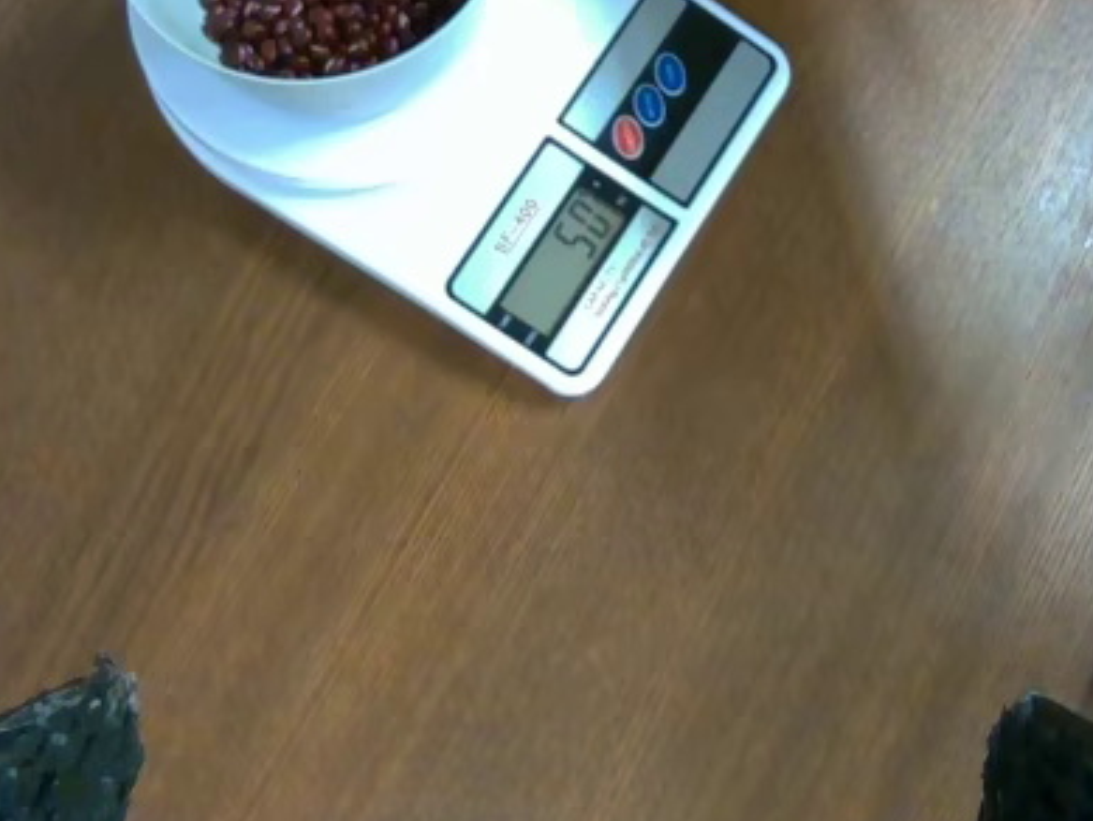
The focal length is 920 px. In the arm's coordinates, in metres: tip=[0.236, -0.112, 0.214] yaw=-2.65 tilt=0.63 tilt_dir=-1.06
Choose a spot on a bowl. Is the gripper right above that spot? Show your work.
Bowl: at (324, 94)
Spot straight below the gripper: (584, 624)
Error right in the picture ≈ -0.077 m
Error up in the picture ≈ 0.156 m
Picture right, in the arm's axes = (cos(yaw), sin(yaw)) = (cos(-2.65), sin(-2.65)) = (-0.882, -0.472)
Picture up, in the arm's axes = (-sin(yaw), cos(yaw)) = (0.472, -0.882)
Move = error right × picture right + error up × picture up = -0.077 × (-0.882, -0.472) + 0.156 × (0.472, -0.882) = (0.142, -0.101) m
New position = tip + move = (0.236, -0.112) + (0.142, -0.101) = (0.378, -0.213) m
Length of the move = √(0.142² + (-0.101)²) = 0.174 m
Lined up (within 0.02 m)? 0.174 ≥ 0.02, so no
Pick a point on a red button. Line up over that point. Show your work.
Red button: at (627, 133)
Spot straight below the gripper: (584, 624)
Error right in the picture ≈ 0.015 m
Error up in the picture ≈ 0.172 m
Picture right, in the arm's axes = (cos(yaw), sin(yaw)) = (cos(-2.65), sin(-2.65)) = (-0.882, -0.472)
Picture up, in the arm's axes = (-sin(yaw), cos(yaw)) = (0.472, -0.882)
Move = error right × picture right + error up × picture up = 0.015 × (-0.882, -0.472) + 0.172 × (0.472, -0.882) = (0.068, -0.159) m
New position = tip + move = (0.236, -0.112) + (0.068, -0.159) = (0.304, -0.271) m
Length of the move = √(0.068² + (-0.159)²) = 0.173 m
Lined up to begin with (within 0.02 m)? 0.173 ≥ 0.02, so no
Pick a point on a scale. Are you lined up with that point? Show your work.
Scale: at (515, 198)
Spot straight below the gripper: (584, 624)
Error right in the picture ≈ -0.025 m
Error up in the picture ≈ 0.146 m
Picture right, in the arm's axes = (cos(yaw), sin(yaw)) = (cos(-2.65), sin(-2.65)) = (-0.882, -0.472)
Picture up, in the arm's axes = (-sin(yaw), cos(yaw)) = (0.472, -0.882)
Move = error right × picture right + error up × picture up = -0.025 × (-0.882, -0.472) + 0.146 × (0.472, -0.882) = (0.091, -0.117) m
New position = tip + move = (0.236, -0.112) + (0.091, -0.117) = (0.327, -0.229) m
Length of the move = √(0.091² + (-0.117)²) = 0.148 m
Lined up (within 0.02 m)? 0.148 ≥ 0.02, so no
